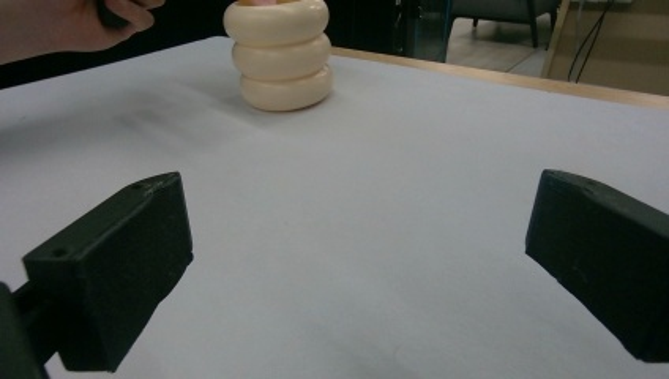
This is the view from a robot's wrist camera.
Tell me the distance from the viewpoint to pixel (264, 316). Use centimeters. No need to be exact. 16
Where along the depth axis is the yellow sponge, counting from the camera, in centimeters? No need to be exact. not in this picture
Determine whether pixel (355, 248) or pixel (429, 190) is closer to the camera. pixel (355, 248)
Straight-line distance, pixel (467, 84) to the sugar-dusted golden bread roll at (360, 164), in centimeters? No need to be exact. not visible
